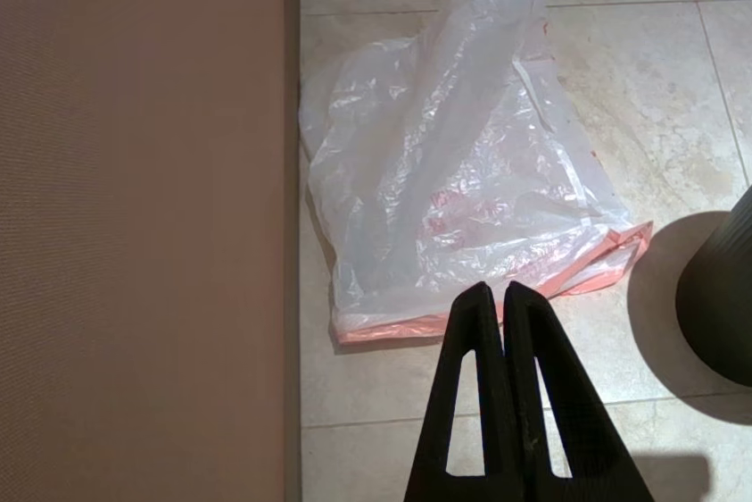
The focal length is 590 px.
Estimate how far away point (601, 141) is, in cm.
80.0
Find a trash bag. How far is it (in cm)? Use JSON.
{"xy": [464, 193], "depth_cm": 72.6}
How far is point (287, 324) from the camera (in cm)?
64.9
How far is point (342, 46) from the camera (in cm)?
82.1
